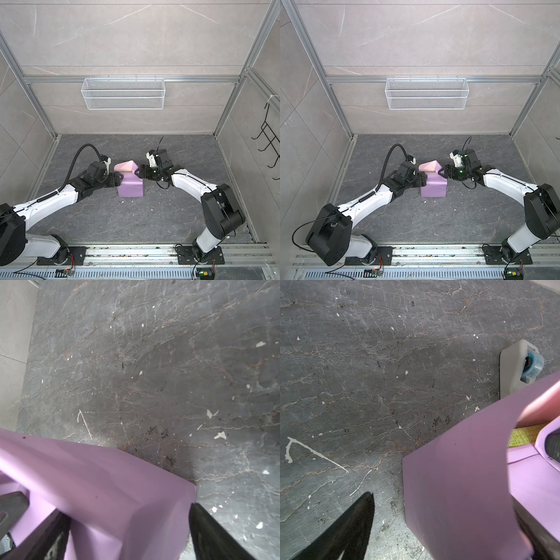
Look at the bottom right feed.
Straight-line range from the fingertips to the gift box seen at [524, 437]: 83 mm.
